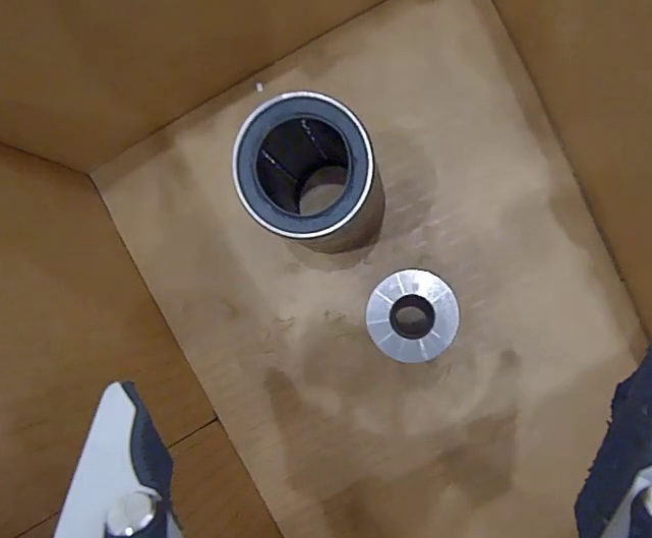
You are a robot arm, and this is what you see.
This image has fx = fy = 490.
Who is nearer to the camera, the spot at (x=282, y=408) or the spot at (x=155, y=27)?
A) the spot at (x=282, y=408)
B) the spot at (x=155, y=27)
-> B) the spot at (x=155, y=27)
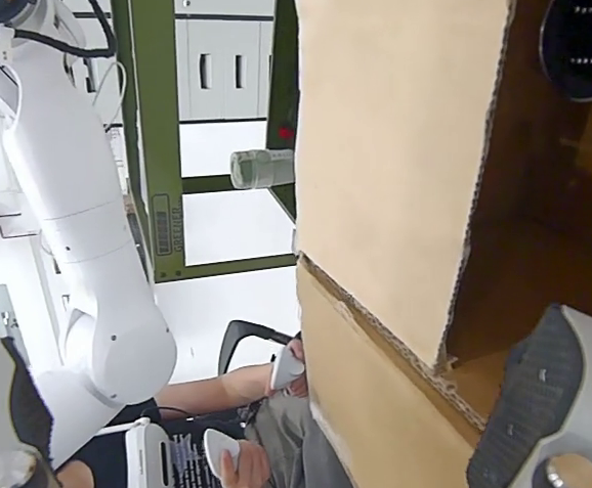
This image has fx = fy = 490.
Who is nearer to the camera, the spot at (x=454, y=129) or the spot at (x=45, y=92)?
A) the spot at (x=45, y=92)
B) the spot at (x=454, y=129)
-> B) the spot at (x=454, y=129)
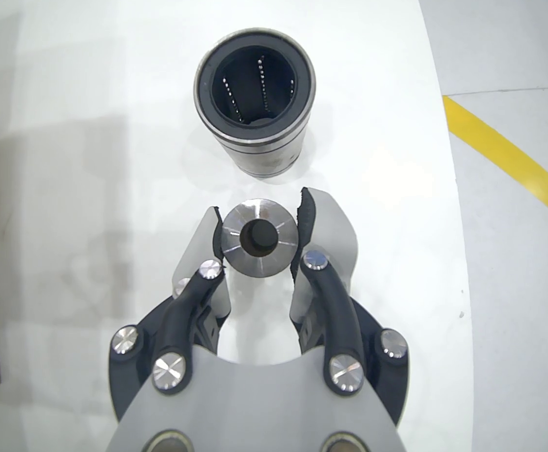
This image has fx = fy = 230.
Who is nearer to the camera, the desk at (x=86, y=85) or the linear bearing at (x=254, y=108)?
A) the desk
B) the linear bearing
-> B) the linear bearing
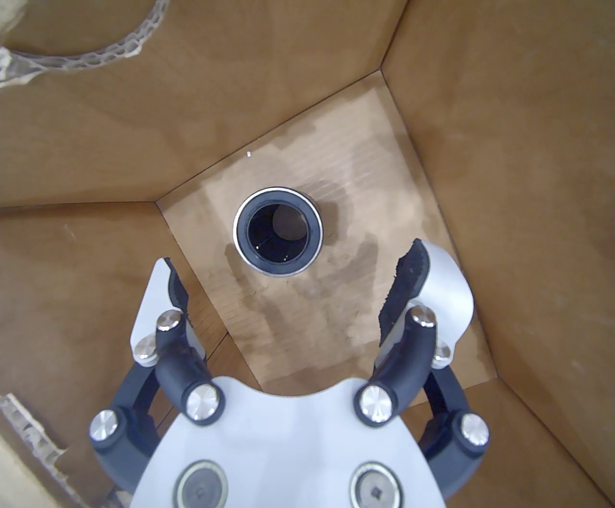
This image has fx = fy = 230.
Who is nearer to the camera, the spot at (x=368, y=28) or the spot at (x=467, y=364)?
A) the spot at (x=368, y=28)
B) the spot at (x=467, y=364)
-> A) the spot at (x=368, y=28)
